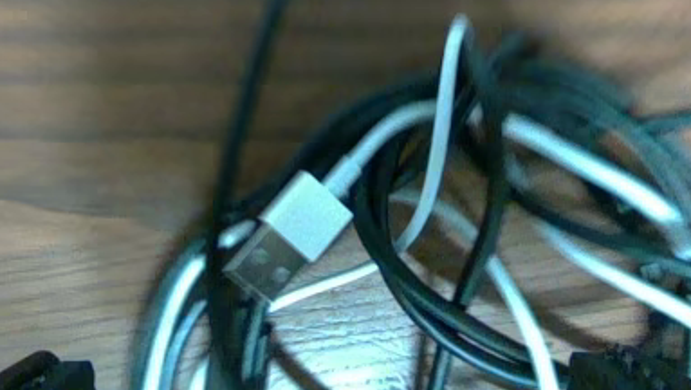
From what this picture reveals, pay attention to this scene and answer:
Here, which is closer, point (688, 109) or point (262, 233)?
point (262, 233)

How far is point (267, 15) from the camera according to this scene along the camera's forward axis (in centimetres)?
14.3

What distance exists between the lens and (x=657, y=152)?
0.149 metres

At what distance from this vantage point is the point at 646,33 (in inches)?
5.94

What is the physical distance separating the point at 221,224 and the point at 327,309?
0.113 ft

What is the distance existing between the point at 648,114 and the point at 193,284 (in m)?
0.124

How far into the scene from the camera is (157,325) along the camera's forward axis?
0.145 meters

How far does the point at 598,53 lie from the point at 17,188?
0.150 m

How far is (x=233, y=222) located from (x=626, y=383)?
0.091m

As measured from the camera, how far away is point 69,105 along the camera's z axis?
14.1 cm

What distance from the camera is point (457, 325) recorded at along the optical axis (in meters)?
0.139

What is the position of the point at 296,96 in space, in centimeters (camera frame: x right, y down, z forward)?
(-1.2, -2.4, 14.5)

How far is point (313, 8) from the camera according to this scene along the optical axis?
0.144 metres

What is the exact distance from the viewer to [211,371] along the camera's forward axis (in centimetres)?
14.7

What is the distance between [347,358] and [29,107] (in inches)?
3.96

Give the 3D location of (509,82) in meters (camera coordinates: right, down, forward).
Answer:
(0.040, -0.028, 0.144)

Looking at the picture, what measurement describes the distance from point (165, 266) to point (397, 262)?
58 millimetres

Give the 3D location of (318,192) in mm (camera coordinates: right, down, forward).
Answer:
(-6, -1, 128)

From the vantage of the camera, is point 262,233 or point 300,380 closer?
point 262,233

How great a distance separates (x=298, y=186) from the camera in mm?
128
